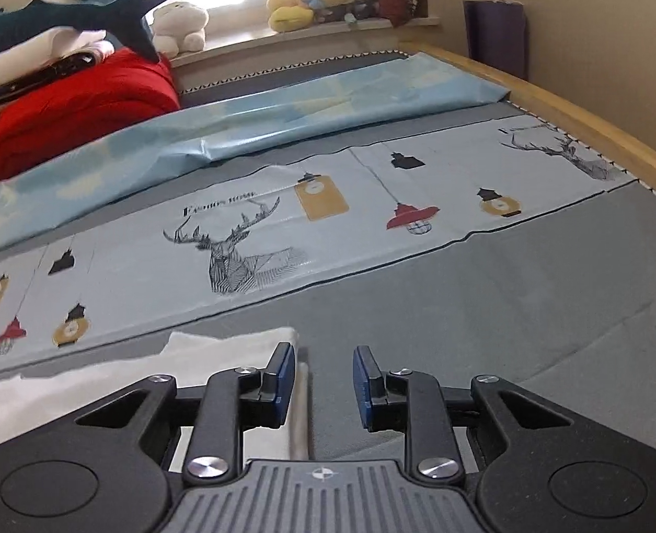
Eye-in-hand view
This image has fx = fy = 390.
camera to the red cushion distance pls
735 mm
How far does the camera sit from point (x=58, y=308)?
469 mm
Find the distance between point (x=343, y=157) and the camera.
677 mm
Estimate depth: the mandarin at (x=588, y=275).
not found
